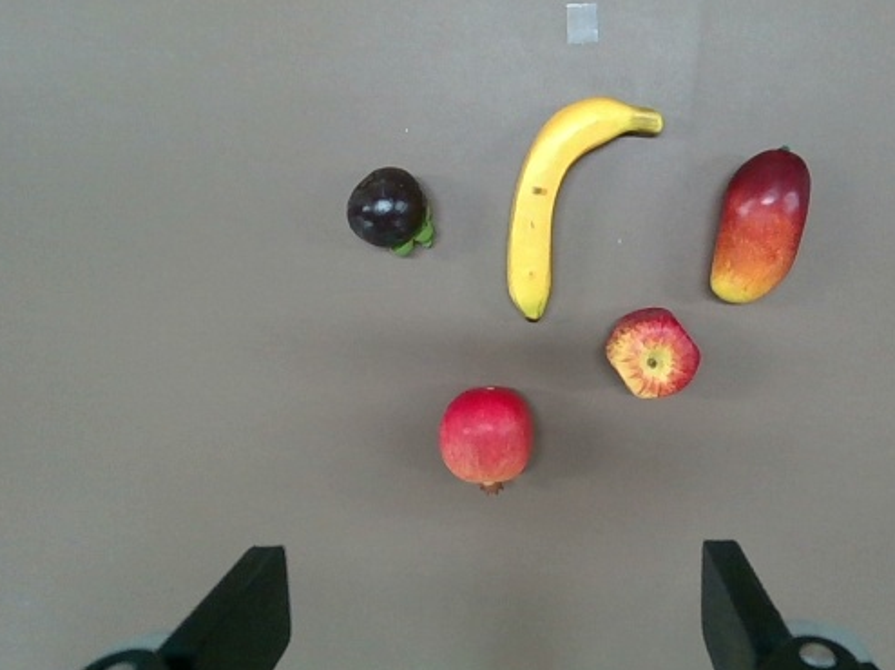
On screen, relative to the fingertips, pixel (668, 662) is lower.
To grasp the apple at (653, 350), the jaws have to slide right.
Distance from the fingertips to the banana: 16.5 inches.
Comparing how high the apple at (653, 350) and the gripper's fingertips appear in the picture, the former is higher.
